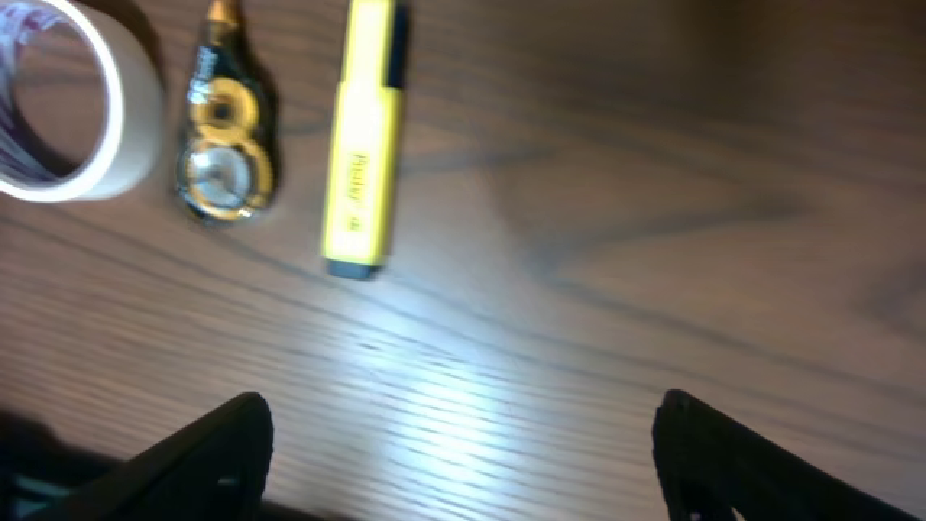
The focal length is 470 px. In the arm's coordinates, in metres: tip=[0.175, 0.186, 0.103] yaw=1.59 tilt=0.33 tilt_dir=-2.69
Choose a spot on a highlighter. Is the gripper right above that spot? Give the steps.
Highlighter: pixel (362, 145)
Going straight down, the gripper lands at: (497, 301)
Offset right in the image ≈ -0.057 m
Offset up in the image ≈ 0.068 m
Image right, in the arm's axes = (cos(yaw), sin(yaw)) = (cos(1.59), sin(1.59)) = (-0.019, 1.000)
Image up, in the arm's axes = (-sin(yaw), cos(yaw)) = (-1.000, -0.019)
Move = offset right × image right + offset up × image up = -0.057 × (-0.019, 1.000) + 0.068 × (-1.000, -0.019) = (-0.067, -0.058) m
Goal = tip + move = (0.175, 0.186) + (-0.067, -0.058) = (0.108, 0.128) m
Length of the move = √((-0.067)² + (-0.058)²) = 0.089 m
Lined up (within 0.02 m)? 0.089 ≥ 0.02, so no
